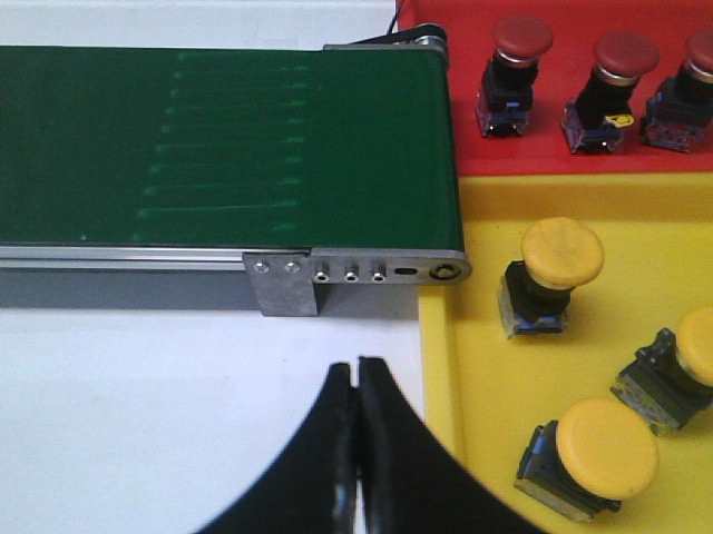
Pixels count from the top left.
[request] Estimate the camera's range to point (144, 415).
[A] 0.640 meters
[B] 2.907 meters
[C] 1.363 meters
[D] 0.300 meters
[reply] D
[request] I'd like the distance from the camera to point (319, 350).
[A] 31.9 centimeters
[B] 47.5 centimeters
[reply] A
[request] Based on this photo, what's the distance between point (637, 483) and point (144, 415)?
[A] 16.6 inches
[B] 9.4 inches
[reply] B
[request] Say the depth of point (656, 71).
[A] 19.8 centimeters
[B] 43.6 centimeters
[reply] B
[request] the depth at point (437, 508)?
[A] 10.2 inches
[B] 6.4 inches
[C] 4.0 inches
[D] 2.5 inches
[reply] D
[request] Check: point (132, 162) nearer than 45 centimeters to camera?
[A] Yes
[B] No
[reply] A
